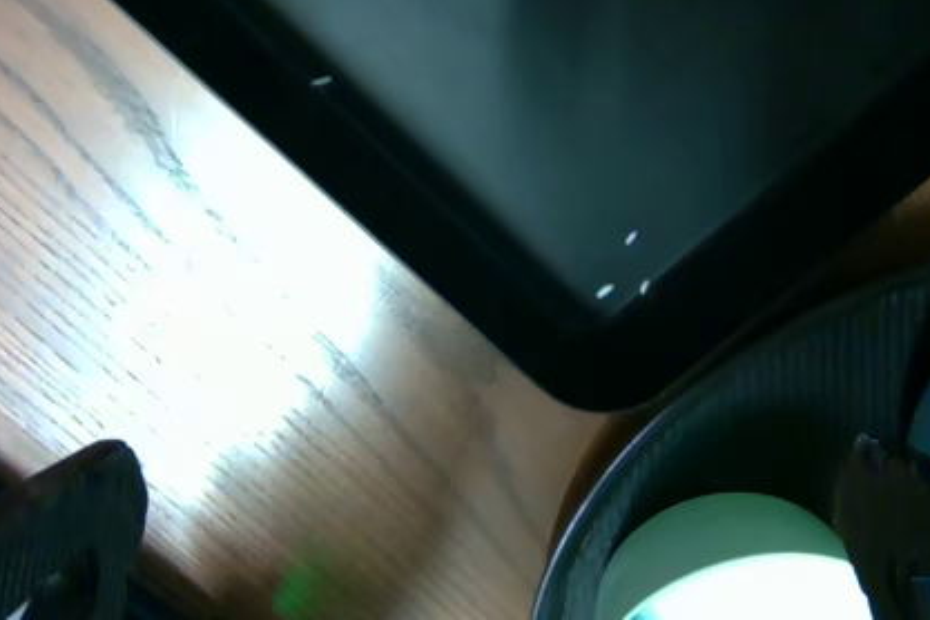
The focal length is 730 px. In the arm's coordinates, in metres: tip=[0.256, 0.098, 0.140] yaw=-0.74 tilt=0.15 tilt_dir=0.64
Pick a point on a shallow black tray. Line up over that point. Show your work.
Shallow black tray: pixel (603, 351)
Where the gripper would land: (476, 181)
Gap right in the picture ≈ 0.043 m
Gap up in the picture ≈ -0.058 m
Picture right, in the arm's axes = (cos(yaw), sin(yaw)) = (cos(-0.74), sin(-0.74)) = (0.738, -0.674)
Picture up, in the arm's axes = (-sin(yaw), cos(yaw)) = (0.674, 0.738)
Move = gap right × picture right + gap up × picture up = 0.043 × (0.738, -0.674) + (-0.058) × (0.674, 0.738) = (-0.007, -0.072) m
New position = tip + move = (0.256, 0.098) + (-0.007, -0.072) = (0.249, 0.026) m
Length of the move = √((-0.007)² + (-0.072)²) = 0.072 m
Already lined up (within 0.02 m)? 0.072 ≥ 0.02, so no
